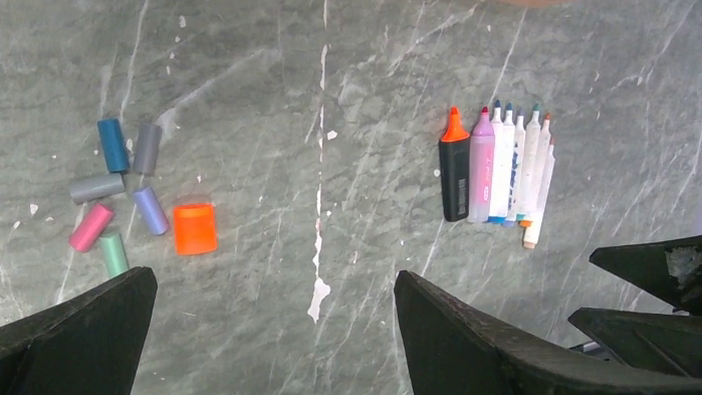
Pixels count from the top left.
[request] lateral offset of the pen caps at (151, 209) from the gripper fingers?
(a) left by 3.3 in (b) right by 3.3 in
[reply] (a) left by 3.3 in
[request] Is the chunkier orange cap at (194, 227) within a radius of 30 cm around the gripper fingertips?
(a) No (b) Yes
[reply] (b) Yes
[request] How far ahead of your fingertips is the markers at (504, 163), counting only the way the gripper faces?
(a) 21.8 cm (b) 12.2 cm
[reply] (a) 21.8 cm
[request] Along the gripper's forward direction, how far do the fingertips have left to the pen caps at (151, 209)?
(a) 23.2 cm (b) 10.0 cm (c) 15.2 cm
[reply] (b) 10.0 cm
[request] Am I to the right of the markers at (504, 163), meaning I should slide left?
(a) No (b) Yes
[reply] (a) No
